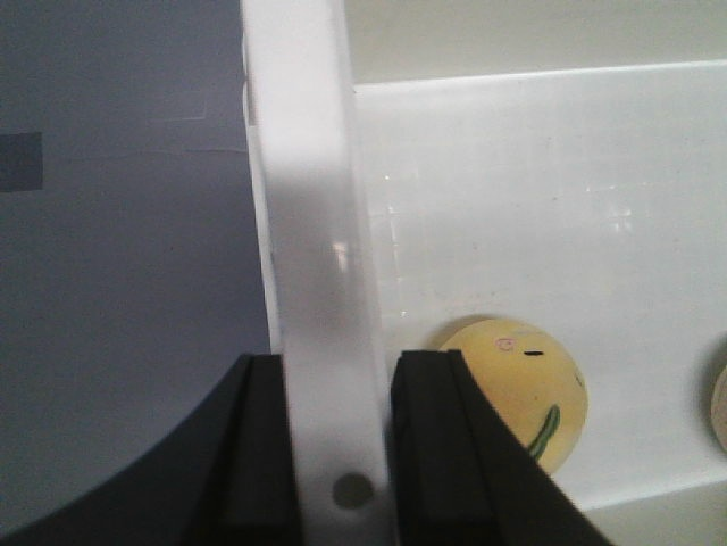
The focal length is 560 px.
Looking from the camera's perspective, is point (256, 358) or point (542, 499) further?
point (256, 358)

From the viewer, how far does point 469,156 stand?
1.109 ft

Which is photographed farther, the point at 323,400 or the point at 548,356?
the point at 548,356

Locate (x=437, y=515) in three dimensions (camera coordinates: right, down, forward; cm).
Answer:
(1.0, 3.1, 6.6)

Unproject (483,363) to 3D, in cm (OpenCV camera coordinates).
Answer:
(6.4, 5.6, 27.2)

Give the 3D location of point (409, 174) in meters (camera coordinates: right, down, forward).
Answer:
(0.035, -0.043, 0.332)

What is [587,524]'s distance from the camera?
65 mm

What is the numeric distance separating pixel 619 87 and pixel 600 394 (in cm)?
19.0

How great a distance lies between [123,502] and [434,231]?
0.28 metres

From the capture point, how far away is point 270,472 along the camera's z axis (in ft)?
0.25

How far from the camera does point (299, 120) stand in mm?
82

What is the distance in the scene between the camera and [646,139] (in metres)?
0.36

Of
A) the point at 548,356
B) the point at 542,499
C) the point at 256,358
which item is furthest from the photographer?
the point at 548,356

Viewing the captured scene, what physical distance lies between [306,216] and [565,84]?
31.8 cm

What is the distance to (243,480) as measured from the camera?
0.08 meters

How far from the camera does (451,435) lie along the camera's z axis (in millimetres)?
82

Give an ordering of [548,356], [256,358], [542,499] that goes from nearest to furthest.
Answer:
[542,499], [256,358], [548,356]

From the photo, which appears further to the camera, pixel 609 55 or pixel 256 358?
pixel 609 55

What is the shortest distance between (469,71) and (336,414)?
29.1 cm

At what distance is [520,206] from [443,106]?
0.08 meters

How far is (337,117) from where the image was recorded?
0.08m

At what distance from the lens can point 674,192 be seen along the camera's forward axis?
0.36 metres
